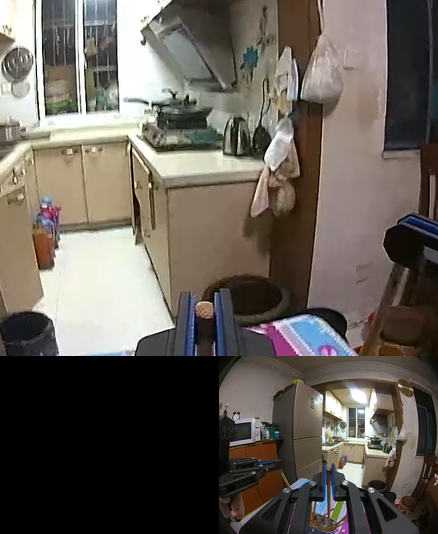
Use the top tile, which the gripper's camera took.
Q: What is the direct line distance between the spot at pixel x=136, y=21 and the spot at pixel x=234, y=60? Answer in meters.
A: About 1.47 meters apart.
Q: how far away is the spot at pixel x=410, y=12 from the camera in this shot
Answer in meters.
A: 1.61 meters, roughly.
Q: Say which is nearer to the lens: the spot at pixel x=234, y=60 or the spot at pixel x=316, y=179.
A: Should be the spot at pixel x=316, y=179.
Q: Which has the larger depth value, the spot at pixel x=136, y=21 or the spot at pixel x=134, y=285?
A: I'd go with the spot at pixel x=136, y=21.
